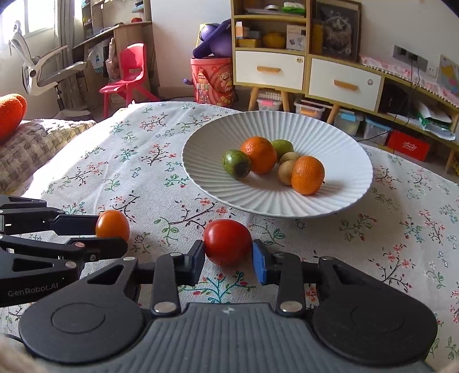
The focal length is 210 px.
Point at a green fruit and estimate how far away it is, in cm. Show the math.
Pixel: (236, 163)
Edges: (225, 152), (247, 174)
Size in the image = √((247 − 225)² + (174 − 152)²) = 31 px
True size ≈ 3.1 cm
Depth = focal length × true size ÷ size in the image = 210 × 3.1 ÷ 31 = 21.0 cm
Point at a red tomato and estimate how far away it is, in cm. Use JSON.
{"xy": [228, 240], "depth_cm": 14.0}
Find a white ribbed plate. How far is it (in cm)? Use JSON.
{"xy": [286, 198], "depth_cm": 19.2}
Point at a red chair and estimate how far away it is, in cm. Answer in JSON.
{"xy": [129, 69], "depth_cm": 121.3}
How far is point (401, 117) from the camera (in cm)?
76.7
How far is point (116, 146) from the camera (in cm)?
31.2
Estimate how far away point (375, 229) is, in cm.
18.3
